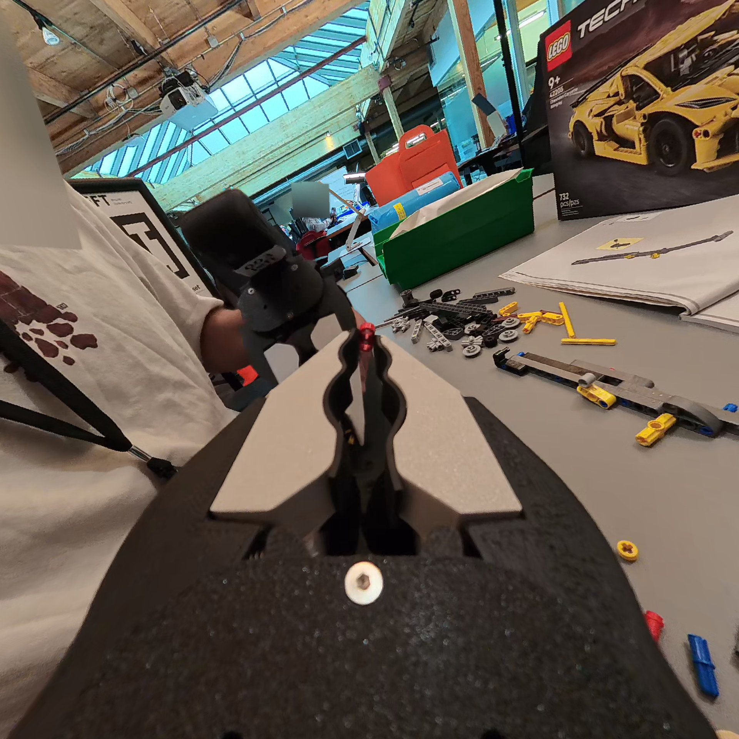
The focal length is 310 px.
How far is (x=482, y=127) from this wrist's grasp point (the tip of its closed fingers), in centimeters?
581.1

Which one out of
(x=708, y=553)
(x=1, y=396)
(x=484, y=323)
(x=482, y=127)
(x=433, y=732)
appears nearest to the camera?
(x=433, y=732)

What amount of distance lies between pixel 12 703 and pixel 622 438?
33.7 cm

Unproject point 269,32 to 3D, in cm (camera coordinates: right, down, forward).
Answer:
(-125.9, -424.3, 390.8)

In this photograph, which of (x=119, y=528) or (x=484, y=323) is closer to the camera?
(x=119, y=528)

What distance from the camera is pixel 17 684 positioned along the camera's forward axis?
141mm

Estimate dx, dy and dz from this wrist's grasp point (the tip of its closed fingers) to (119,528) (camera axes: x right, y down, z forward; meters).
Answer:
(-0.164, 0.119, 0.051)

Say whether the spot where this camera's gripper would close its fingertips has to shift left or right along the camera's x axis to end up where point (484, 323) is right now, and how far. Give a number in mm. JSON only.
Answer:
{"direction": "right", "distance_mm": 135}

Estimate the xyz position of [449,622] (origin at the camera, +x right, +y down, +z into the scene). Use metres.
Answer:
(0.012, 0.037, 0.045)

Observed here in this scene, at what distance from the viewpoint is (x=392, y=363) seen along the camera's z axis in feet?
0.36

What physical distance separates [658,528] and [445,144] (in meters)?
1.57

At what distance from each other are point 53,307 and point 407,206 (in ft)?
4.00

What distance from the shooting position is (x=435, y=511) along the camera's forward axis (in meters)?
0.07

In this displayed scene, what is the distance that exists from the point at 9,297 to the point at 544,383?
40.7 cm

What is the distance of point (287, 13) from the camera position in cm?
374.0

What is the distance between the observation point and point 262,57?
4039 millimetres

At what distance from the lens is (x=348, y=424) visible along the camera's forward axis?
22.8 centimetres

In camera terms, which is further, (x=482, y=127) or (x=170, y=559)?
(x=482, y=127)

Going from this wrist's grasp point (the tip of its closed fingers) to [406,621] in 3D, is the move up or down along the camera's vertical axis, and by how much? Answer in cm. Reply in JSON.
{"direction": "down", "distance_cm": 5.2}

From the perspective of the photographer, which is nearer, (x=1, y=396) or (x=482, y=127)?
(x=1, y=396)

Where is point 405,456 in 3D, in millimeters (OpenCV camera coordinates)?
(9, 21, 76)

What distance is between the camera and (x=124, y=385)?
26.2cm

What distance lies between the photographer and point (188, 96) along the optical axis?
142.29 inches

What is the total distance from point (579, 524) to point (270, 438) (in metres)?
0.07

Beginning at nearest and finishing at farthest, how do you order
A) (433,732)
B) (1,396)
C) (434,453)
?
(433,732) < (434,453) < (1,396)

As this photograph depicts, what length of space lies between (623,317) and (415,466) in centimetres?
30.7

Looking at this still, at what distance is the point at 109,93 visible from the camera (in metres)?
3.69
